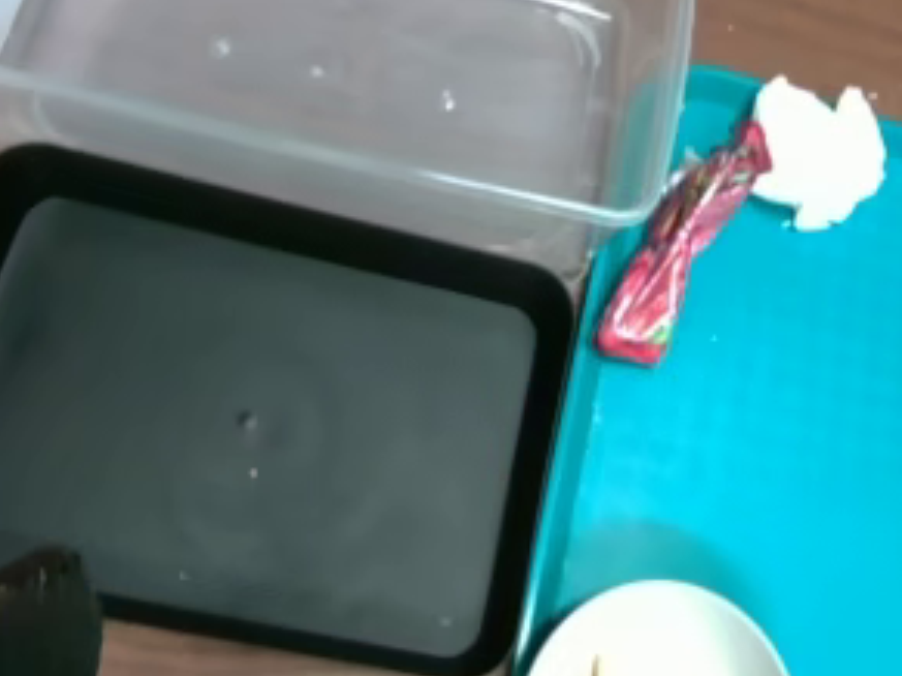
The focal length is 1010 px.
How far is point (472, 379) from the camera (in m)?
0.486
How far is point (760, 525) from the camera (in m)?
0.495
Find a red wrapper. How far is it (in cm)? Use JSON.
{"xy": [646, 308], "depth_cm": 49.8}
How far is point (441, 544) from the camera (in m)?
0.457
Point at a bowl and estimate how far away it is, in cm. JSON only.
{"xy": [658, 646], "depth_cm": 44.5}
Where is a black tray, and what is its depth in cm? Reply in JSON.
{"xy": [224, 382], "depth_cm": 45.9}
